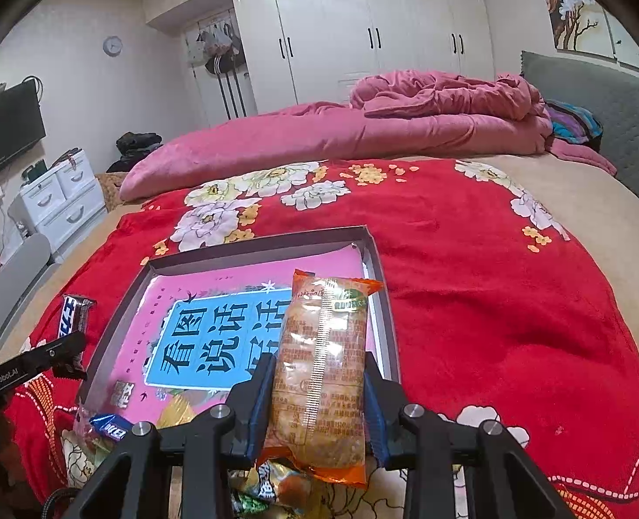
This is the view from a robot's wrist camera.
Which would the camera see as farther away: the red flowered blanket at pixel (474,290) or point (406,262)? Answer: point (406,262)
The rolled pink quilt at pixel (365,129): less than 100 cm from camera? Reply YES or NO. Answer: YES
how far point (156,402) from point (370,250) Answer: 26.5 cm
